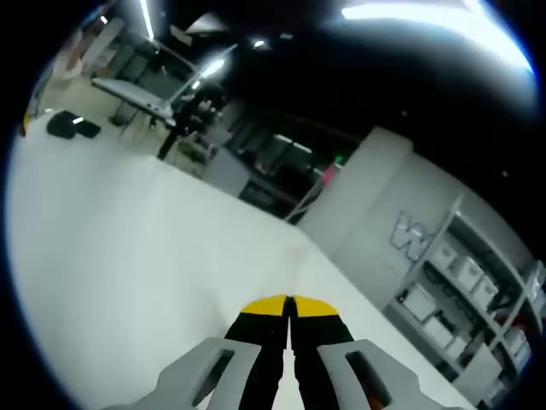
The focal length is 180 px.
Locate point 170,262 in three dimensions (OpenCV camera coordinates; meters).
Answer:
(-0.155, 0.070, 0.203)

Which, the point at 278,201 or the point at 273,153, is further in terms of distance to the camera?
the point at 273,153

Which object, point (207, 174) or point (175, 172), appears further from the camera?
point (207, 174)

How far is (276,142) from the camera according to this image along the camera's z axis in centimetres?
426.3

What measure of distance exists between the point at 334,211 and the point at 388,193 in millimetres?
1074

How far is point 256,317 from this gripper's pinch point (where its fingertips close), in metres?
0.050

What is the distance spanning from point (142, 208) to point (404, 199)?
11.303 feet

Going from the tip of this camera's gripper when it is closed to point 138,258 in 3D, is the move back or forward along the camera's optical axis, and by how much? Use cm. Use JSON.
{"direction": "forward", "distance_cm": 3.5}

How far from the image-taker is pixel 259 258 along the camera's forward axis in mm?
409

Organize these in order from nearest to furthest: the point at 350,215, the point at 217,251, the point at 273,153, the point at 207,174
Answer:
the point at 217,251 < the point at 207,174 < the point at 350,215 < the point at 273,153

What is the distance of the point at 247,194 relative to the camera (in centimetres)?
230.9

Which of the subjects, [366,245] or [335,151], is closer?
[366,245]

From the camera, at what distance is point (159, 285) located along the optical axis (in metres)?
0.160

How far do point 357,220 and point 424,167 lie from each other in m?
1.705

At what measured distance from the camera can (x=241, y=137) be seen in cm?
442.3

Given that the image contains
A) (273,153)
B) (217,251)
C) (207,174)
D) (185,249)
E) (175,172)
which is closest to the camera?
(185,249)

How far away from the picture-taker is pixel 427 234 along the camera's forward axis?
7.849 ft

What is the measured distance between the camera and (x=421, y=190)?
8.337ft

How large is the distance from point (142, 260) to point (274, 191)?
2479 millimetres

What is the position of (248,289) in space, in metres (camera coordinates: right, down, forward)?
(-0.060, 0.132, 0.282)

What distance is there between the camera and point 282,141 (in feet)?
13.785

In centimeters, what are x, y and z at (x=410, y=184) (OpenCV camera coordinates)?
(231.4, -48.3, 265.3)

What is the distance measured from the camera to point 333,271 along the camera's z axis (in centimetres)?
74.5

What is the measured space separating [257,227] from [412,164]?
3.380 m

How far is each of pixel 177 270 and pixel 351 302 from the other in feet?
1.879

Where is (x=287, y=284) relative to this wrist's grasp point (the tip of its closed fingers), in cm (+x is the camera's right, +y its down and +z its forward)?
(-0.4, 11.2, 25.7)

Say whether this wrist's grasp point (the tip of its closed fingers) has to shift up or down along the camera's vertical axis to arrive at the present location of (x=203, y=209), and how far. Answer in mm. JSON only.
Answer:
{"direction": "up", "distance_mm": 60}
